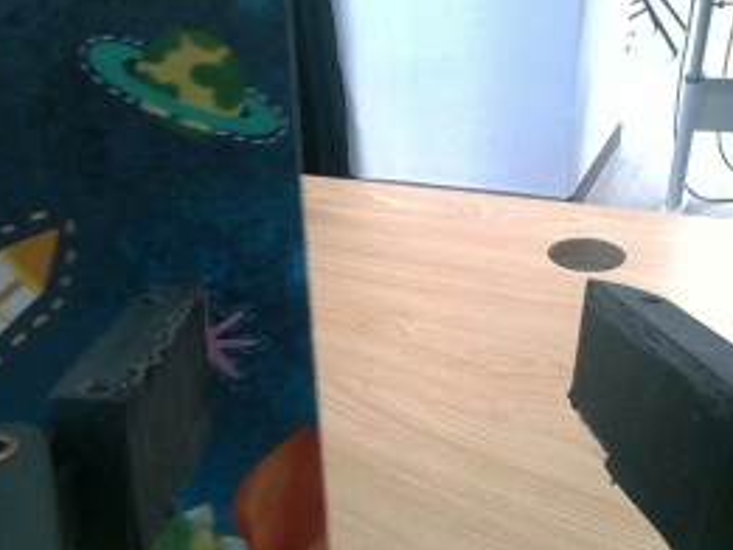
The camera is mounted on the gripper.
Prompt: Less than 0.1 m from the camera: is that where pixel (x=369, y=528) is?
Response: no

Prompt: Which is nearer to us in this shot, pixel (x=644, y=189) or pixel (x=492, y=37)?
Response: pixel (x=492, y=37)

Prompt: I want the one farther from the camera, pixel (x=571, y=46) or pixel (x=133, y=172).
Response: pixel (x=571, y=46)

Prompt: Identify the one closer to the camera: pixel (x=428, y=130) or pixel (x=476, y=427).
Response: pixel (x=476, y=427)

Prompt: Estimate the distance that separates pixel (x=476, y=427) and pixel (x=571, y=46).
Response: 1.58 m

